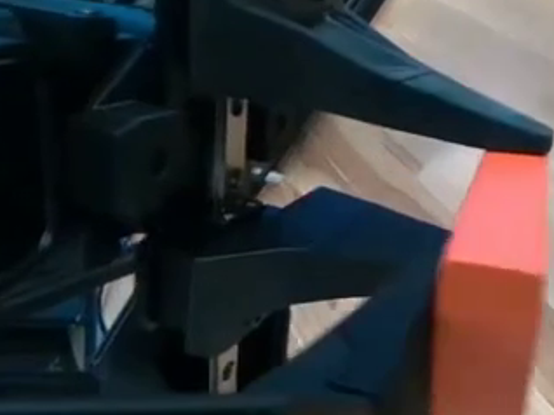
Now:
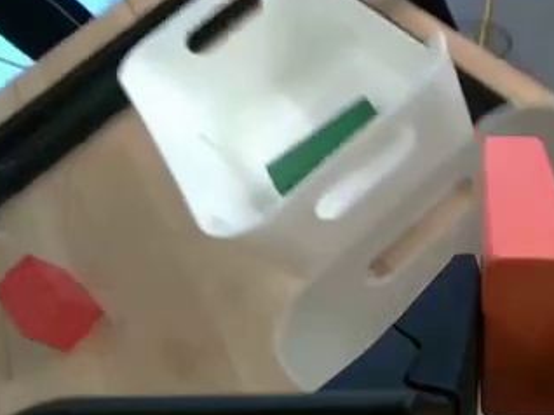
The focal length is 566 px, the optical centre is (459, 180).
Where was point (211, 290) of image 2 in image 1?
out of view
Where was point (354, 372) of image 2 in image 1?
on the gripper
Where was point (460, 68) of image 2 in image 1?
out of view
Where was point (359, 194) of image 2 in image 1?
out of view
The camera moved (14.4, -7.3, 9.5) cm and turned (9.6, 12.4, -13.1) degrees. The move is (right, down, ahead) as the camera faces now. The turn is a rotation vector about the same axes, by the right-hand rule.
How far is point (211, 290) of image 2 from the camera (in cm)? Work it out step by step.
Same point in image 1: out of view, so can't triangulate
Depth ≈ 33.5 cm
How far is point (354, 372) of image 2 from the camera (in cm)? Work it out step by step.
Same point in image 1: it moves with the camera, so can't triangulate
Depth ≈ 6.4 cm
